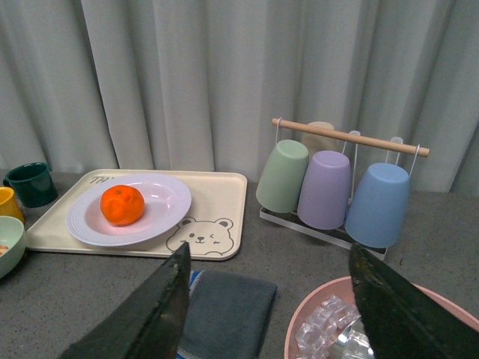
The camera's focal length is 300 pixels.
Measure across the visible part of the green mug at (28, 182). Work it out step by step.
Real size: about 9.5 cm
Edges: (23, 165), (36, 206)
Apparent size = sqrt((36 - 23)^2 + (206 - 165)^2) = 43 px
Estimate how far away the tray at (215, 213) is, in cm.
60.2
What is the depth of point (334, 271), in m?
0.460
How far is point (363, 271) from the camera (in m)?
0.089
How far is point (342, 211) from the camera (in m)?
0.452
